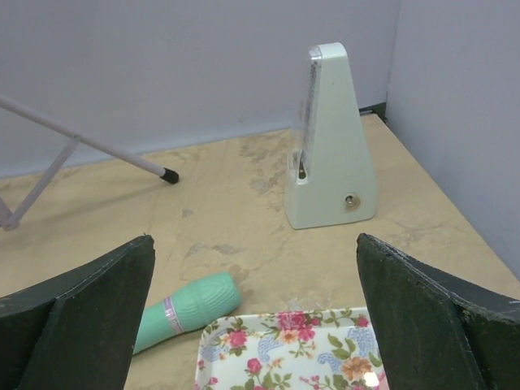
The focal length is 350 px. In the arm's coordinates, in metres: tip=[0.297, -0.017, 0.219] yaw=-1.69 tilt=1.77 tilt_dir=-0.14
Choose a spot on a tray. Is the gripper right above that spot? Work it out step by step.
Tray: pixel (291, 349)
Going straight down, the gripper lands: below the image
Offset right in the image ≈ 0.006 m
Offset up in the image ≈ 0.076 m
Image right, in the arm's axes = (cos(yaw), sin(yaw)) = (cos(-1.69), sin(-1.69)) = (-0.119, -0.993)
Image up, in the arm's axes = (-sin(yaw), cos(yaw)) = (0.993, -0.119)
Move = offset right × image right + offset up × image up = 0.006 × (-0.119, -0.993) + 0.076 × (0.993, -0.119) = (0.075, -0.015) m
Goal = tip + move = (0.297, -0.017) + (0.075, -0.015) = (0.372, -0.032) m
Distance to move = √(0.075² + (-0.015)²) = 0.076 m
Lined up (within 0.02 m)? 0.076 ≥ 0.02, so no
